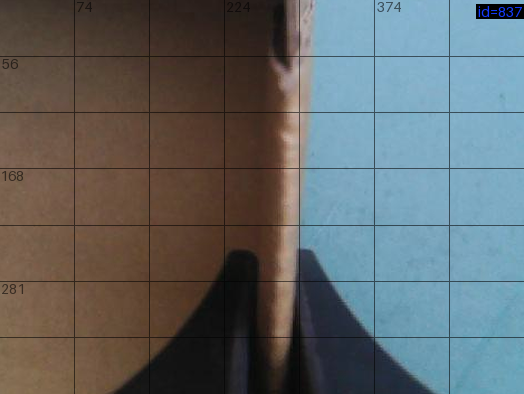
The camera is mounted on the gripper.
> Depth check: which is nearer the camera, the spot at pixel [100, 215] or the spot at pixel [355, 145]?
spot at pixel [100, 215]
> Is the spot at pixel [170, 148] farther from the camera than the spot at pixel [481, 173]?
no
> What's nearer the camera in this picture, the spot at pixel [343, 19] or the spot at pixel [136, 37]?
spot at pixel [136, 37]
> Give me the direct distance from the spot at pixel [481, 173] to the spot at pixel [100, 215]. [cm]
16.1
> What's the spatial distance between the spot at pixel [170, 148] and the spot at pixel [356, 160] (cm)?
10.8
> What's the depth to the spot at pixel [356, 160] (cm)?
23.4
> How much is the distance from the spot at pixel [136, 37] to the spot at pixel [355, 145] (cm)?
12.0
